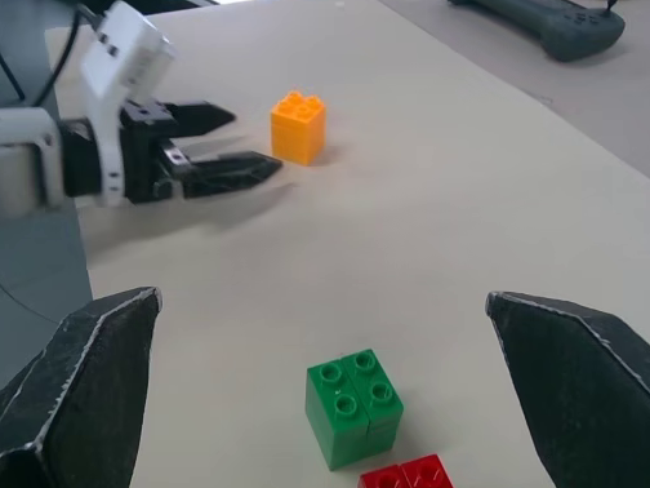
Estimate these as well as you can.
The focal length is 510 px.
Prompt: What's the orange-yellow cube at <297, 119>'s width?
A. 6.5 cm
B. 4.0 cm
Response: B

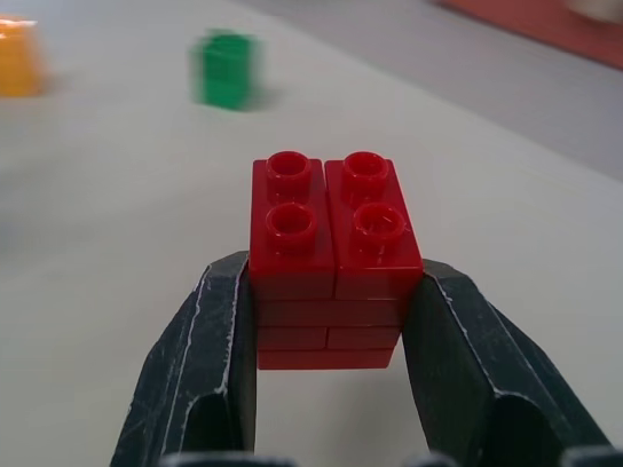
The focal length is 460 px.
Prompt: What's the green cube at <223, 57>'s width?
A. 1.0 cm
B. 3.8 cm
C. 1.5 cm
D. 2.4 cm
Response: B

